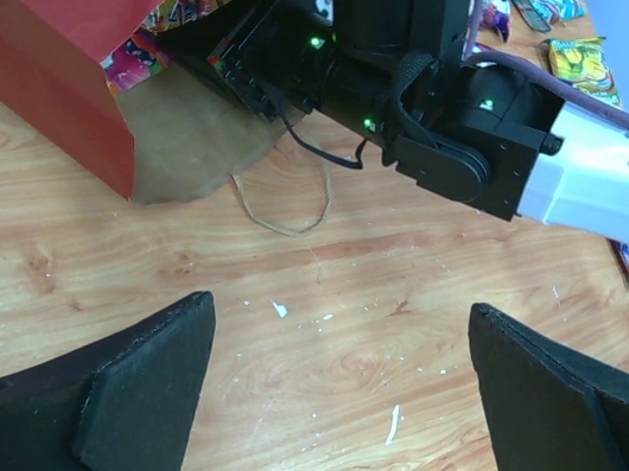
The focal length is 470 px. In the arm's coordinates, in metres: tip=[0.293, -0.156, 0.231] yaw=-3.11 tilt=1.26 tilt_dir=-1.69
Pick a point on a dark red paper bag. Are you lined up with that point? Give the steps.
Dark red paper bag: at (38, 23)
Spot straight below the gripper: (206, 367)
Error right in the picture ≈ -0.113 m
Error up in the picture ≈ 0.107 m
Picture right, in the arm's axes = (cos(yaw), sin(yaw)) = (cos(-3.11), sin(-3.11)) = (-1.000, -0.032)
Picture up, in the arm's axes = (-sin(yaw), cos(yaw)) = (0.032, -1.000)
Move = error right * picture right + error up * picture up = -0.113 * (-1.000, -0.032) + 0.107 * (0.032, -1.000) = (0.116, -0.103) m
Target = tip + move = (0.293, -0.156) + (0.116, -0.103) = (0.409, -0.259) m
Distance to move = sqrt(0.116^2 + (-0.103)^2) = 0.155 m
Lined up (within 0.02 m)? 0.155 >= 0.02, so no
